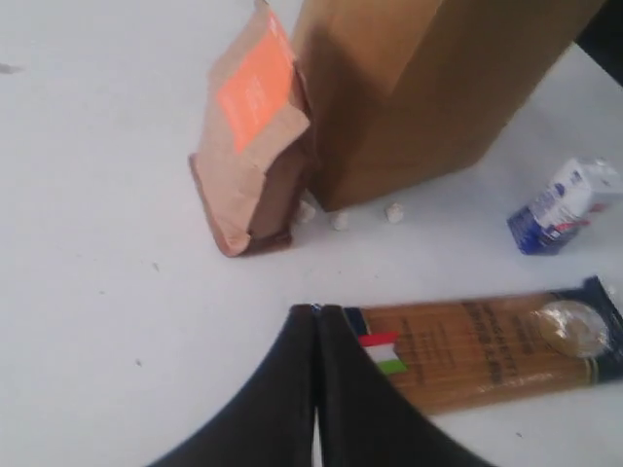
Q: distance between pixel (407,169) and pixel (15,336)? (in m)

0.325 meters

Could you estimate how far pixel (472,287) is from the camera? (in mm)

425 millimeters

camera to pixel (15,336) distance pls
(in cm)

30.7 centimeters

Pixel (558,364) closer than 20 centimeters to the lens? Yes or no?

no

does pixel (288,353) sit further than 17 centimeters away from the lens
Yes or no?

no

